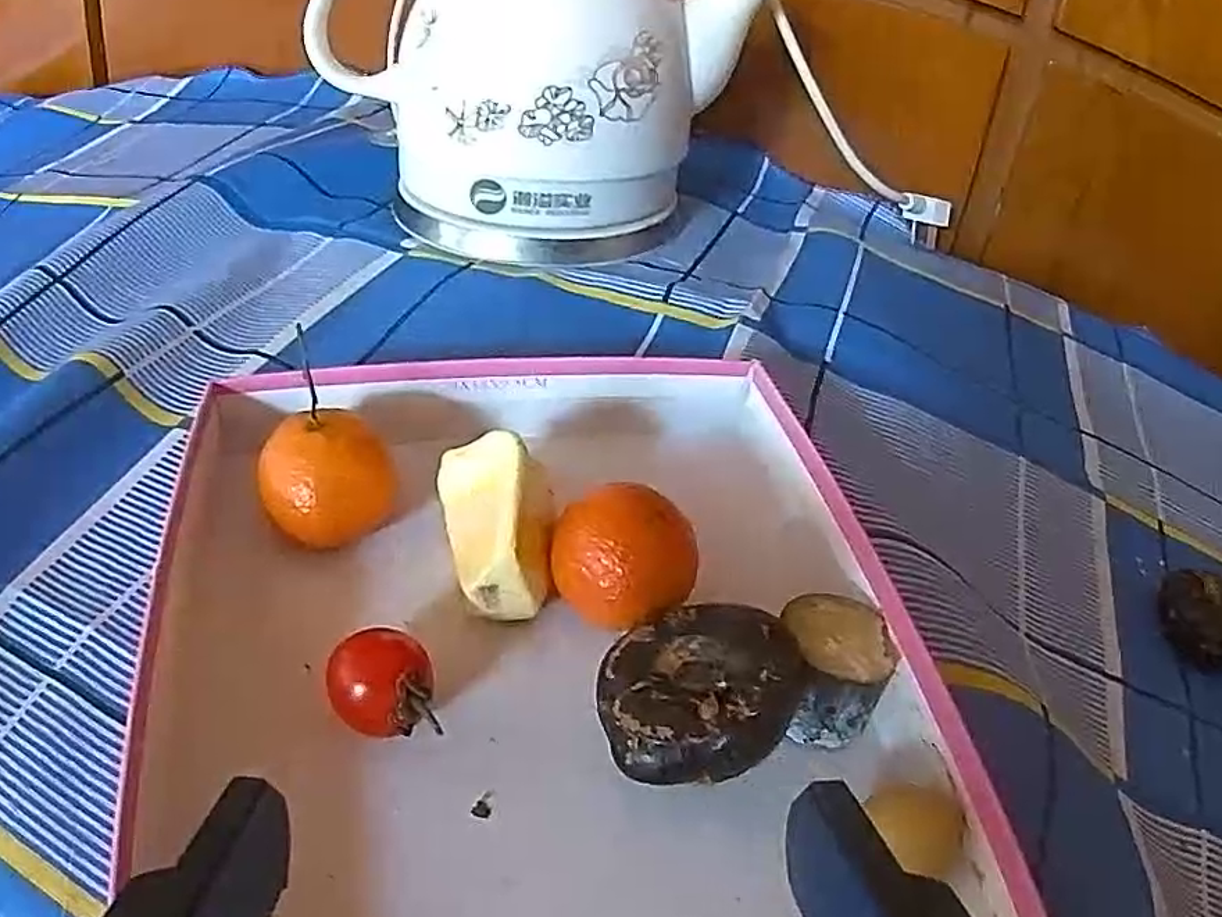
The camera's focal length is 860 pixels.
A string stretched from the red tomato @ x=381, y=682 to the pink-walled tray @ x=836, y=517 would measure 14 centimetres.
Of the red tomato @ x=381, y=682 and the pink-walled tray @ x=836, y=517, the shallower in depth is the red tomato.
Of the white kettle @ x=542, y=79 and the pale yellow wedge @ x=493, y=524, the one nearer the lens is the pale yellow wedge.
